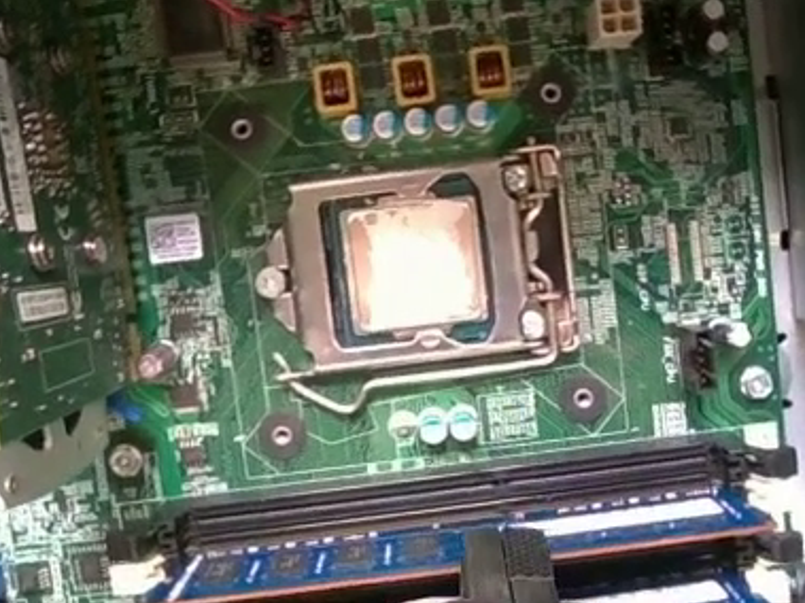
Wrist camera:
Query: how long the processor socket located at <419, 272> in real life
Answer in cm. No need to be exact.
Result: ~7 cm
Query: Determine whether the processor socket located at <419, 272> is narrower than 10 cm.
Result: yes
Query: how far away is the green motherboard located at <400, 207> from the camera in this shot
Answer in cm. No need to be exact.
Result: ~20 cm
